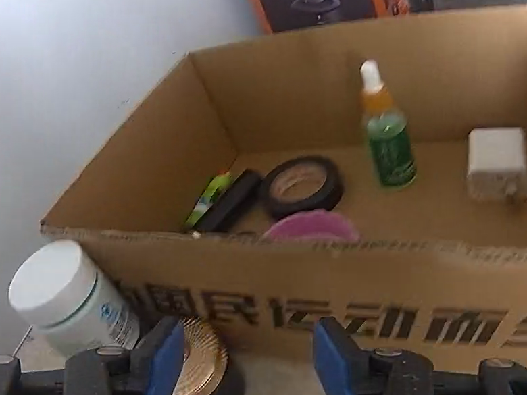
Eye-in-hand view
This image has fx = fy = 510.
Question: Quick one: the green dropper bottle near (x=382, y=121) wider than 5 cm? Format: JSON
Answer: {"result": false}

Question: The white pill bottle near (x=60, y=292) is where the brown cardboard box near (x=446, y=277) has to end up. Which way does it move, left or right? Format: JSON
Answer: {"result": "left"}

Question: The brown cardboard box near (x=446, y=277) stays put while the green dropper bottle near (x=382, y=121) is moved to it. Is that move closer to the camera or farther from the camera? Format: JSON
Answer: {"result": "closer"}

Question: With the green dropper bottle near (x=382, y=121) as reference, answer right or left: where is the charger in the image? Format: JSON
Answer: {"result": "right"}

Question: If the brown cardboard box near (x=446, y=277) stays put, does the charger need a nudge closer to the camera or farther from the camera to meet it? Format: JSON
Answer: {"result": "closer"}

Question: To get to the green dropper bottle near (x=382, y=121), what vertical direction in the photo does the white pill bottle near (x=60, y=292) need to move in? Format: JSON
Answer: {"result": "up"}

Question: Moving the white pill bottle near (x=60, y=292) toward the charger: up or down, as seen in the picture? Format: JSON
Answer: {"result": "up"}

